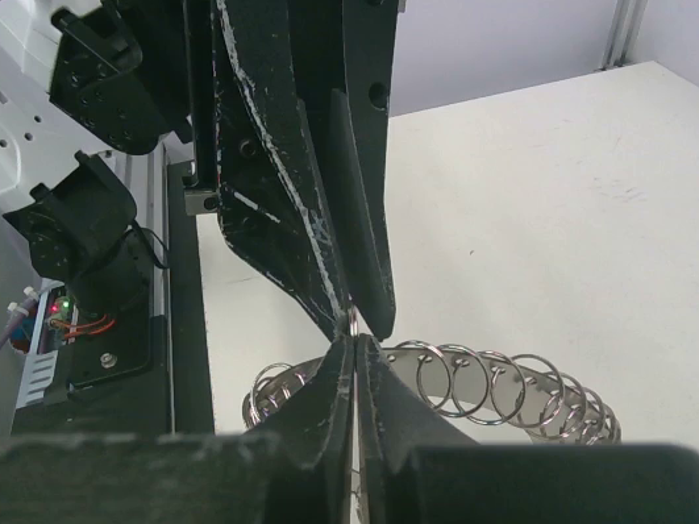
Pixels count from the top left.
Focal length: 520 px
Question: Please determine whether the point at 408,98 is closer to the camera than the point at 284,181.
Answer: no

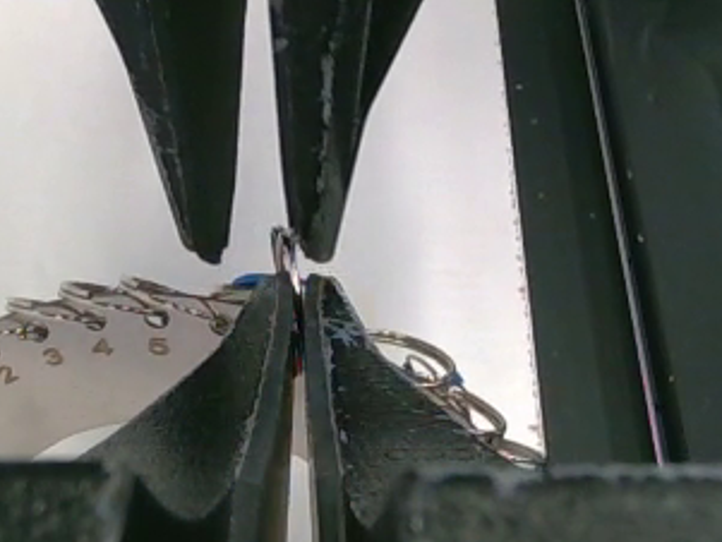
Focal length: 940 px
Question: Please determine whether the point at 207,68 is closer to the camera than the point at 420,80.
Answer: yes

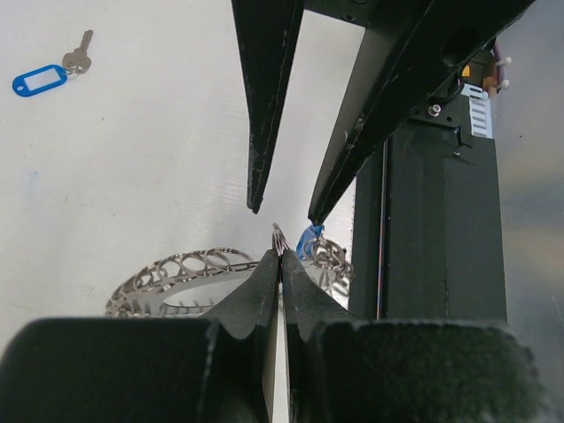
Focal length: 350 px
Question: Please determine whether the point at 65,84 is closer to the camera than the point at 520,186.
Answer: yes

